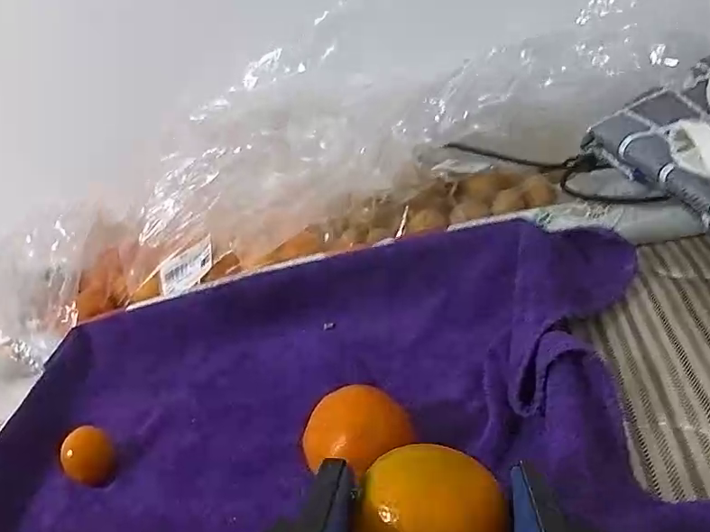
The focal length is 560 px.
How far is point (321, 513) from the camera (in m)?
0.096
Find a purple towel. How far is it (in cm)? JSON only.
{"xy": [257, 369], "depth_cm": 30.0}
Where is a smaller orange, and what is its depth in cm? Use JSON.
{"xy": [87, 454], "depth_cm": 24.6}
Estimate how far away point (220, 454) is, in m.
0.250
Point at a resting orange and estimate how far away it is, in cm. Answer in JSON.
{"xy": [353, 419], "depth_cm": 19.4}
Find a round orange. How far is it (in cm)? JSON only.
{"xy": [435, 527], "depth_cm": 10.2}
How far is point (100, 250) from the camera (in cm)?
41.5
